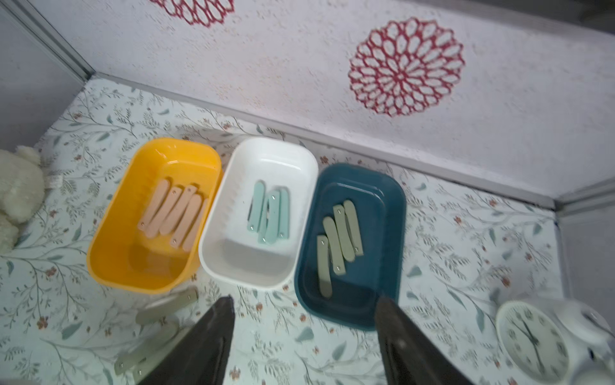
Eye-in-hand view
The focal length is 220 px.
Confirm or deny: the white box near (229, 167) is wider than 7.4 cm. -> yes
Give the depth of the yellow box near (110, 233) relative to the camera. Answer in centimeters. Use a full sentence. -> From the viewpoint of this photo, the yellow box near (110, 233) is 37.1 cm away.
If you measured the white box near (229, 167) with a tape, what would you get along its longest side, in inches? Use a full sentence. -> The physical length of the white box near (229, 167) comes to roughly 9.9 in.
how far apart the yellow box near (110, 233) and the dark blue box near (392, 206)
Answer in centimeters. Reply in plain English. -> Straight-line distance, the yellow box near (110, 233) to the dark blue box near (392, 206): 51.2 cm.
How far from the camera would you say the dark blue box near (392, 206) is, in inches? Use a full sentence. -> The estimated depth of the dark blue box near (392, 206) from the camera is 16.5 in.
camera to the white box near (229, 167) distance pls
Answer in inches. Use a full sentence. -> The white box near (229, 167) sits 15.5 in from the camera.
